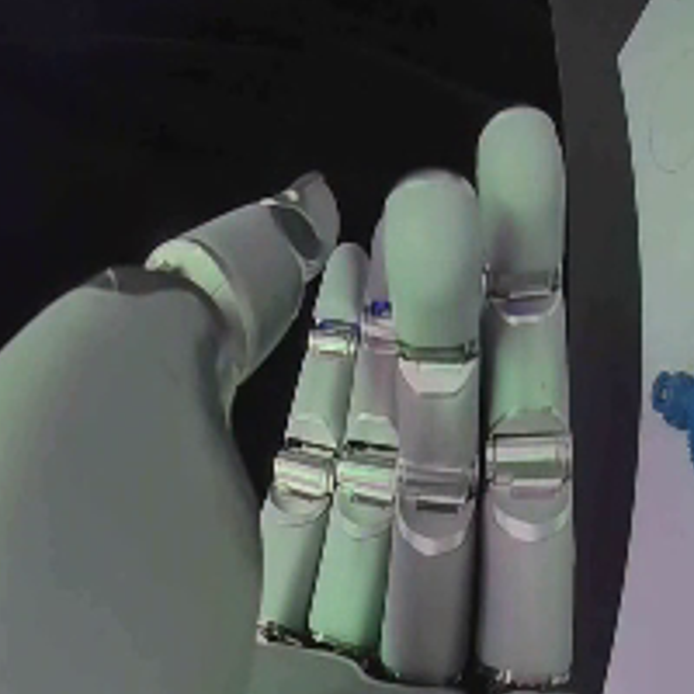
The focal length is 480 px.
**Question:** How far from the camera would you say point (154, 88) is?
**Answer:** Estimated at 0.714 m.

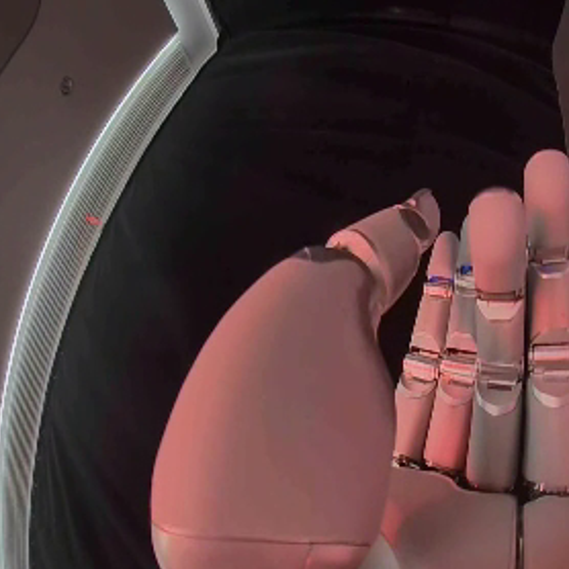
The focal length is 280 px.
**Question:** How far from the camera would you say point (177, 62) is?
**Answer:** Estimated at 1.262 m.

